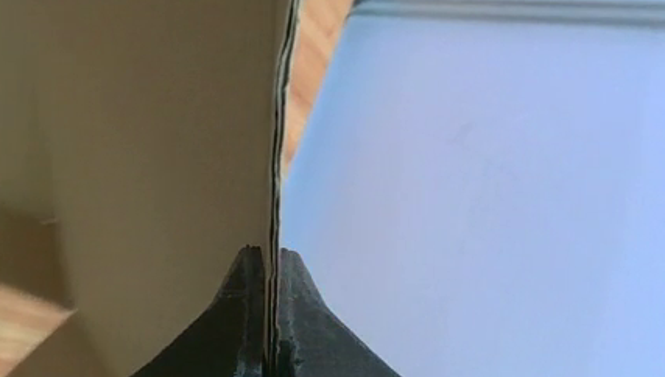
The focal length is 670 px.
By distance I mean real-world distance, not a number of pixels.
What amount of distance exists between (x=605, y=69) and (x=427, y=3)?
27.2 cm

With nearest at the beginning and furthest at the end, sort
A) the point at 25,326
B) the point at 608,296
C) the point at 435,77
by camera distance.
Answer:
the point at 25,326 → the point at 608,296 → the point at 435,77

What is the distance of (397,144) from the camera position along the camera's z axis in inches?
37.75

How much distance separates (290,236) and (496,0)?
442mm

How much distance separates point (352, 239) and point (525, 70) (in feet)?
1.067

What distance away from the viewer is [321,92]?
1040 millimetres

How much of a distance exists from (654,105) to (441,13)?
1.058 ft

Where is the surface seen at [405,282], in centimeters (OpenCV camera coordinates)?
(9.1, 12.0, 87.3)

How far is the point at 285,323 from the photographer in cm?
10.0

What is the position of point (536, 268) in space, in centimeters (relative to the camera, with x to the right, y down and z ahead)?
(24.0, 9.5, 82.2)

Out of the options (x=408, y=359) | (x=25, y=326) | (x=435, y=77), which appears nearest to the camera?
(x=25, y=326)

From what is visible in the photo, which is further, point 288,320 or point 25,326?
point 25,326

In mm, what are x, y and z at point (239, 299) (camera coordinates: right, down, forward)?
(-15, 18, 109)

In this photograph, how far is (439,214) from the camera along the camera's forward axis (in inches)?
35.22

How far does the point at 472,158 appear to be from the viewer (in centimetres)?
90.8

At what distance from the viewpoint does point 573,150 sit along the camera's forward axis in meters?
0.863

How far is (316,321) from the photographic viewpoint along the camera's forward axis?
0.101 metres

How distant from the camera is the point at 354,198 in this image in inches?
37.35

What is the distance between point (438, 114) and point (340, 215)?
19.6 cm

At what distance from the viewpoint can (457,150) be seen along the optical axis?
36.29 inches

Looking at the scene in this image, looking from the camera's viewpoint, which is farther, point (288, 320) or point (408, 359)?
point (408, 359)

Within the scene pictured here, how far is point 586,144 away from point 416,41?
0.294 m
